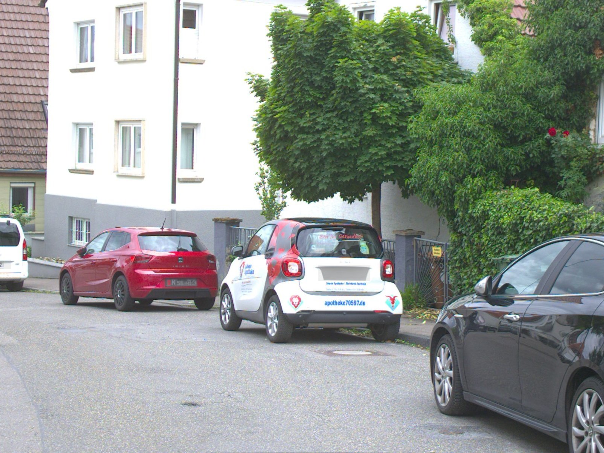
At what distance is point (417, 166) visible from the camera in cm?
2089

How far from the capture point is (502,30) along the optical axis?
857 inches

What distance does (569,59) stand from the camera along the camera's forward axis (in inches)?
707

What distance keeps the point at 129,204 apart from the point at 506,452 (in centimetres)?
2512

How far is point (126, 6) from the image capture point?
1295 inches

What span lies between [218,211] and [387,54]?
11.4 meters

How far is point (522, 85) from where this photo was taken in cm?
1775

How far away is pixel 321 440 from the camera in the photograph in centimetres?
872

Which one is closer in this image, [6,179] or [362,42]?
[362,42]

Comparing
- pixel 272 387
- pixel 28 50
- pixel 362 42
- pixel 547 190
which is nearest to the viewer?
pixel 272 387

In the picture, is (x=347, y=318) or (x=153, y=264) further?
(x=153, y=264)

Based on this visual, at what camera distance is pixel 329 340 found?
16395mm

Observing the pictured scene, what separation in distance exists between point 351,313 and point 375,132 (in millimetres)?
5747

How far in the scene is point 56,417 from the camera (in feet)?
31.5

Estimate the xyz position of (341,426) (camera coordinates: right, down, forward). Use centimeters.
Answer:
(29, 143, 931)

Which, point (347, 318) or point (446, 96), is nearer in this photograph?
point (347, 318)

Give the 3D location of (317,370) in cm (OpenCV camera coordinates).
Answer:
(15, 141, 1269)

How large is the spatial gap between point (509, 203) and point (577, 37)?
2.53 metres

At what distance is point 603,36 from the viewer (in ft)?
57.3

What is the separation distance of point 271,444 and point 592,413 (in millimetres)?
2200

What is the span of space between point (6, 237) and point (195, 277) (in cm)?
999

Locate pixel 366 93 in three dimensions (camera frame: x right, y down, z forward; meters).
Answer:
(1.04, -2.13, 20.86)

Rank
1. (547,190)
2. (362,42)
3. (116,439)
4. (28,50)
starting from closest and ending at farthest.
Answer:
(116,439) < (547,190) < (362,42) < (28,50)
